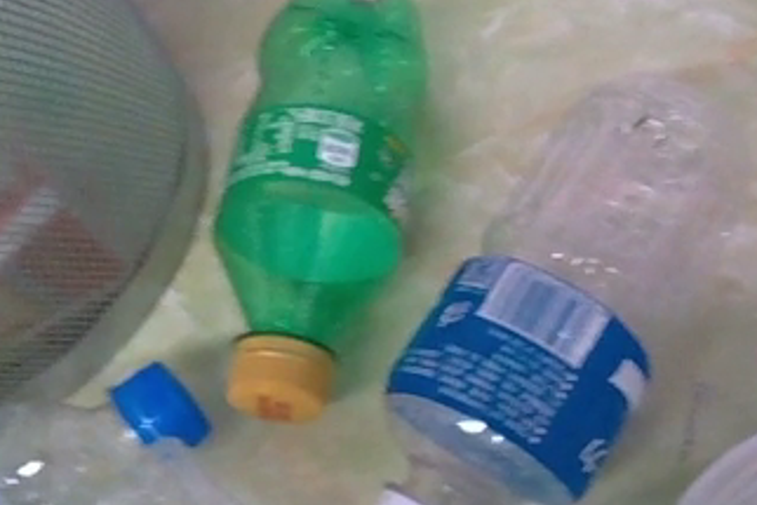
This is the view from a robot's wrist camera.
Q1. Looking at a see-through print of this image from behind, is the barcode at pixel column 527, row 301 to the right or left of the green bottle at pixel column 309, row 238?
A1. Left.

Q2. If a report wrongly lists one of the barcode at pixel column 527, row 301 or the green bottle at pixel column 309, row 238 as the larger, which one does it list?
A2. The barcode.

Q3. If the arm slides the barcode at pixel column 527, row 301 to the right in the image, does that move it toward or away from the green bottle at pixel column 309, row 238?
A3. Away from.

